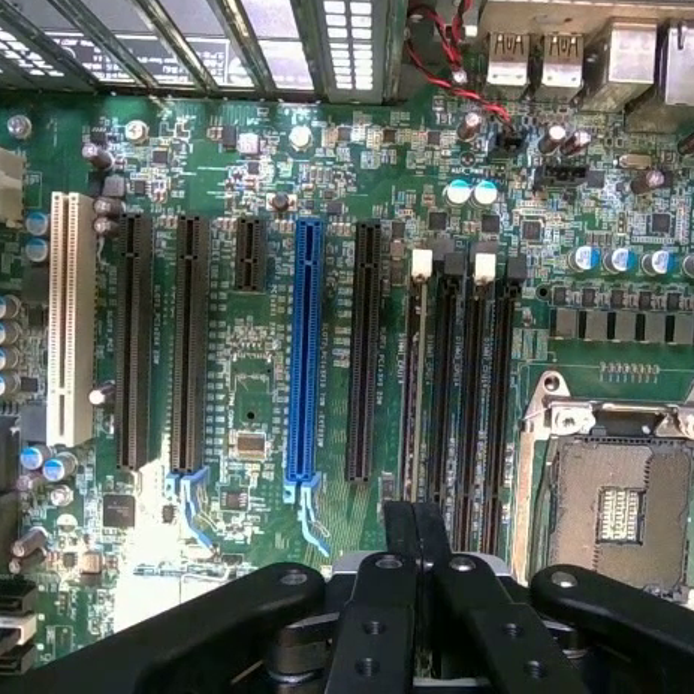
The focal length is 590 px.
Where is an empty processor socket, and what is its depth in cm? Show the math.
Pixel: (622, 492)
Opposite edges: (553, 504), (687, 516)
Size in the image = sqrt((687 - 553)^2 + (516 - 504)^2) = 135 px
Real size: about 4.9 cm
Distance = focal length * real size / size in the image = 590 * 4.9 / 135 = 21.4 cm
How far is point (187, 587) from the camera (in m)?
0.22
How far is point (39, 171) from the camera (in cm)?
20.9
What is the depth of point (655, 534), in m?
0.21
